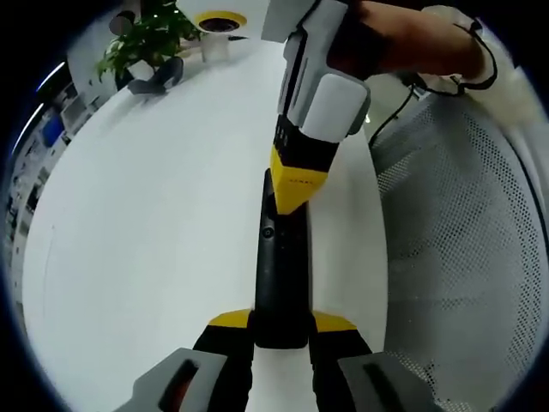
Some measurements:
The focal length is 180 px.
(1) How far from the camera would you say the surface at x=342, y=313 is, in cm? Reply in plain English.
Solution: Around 12.5 cm.
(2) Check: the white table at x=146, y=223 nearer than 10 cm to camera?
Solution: no
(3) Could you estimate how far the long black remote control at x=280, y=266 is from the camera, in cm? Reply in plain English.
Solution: Estimated at 13.1 cm.
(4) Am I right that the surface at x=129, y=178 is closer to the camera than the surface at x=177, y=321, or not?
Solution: no
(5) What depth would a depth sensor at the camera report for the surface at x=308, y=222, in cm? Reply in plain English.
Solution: It's roughly 15.8 cm from the lens.
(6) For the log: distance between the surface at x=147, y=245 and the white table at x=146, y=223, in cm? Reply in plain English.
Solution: roughly 2.6 cm
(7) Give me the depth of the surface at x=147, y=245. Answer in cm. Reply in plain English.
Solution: The camera is 14.1 cm from the surface at x=147, y=245.
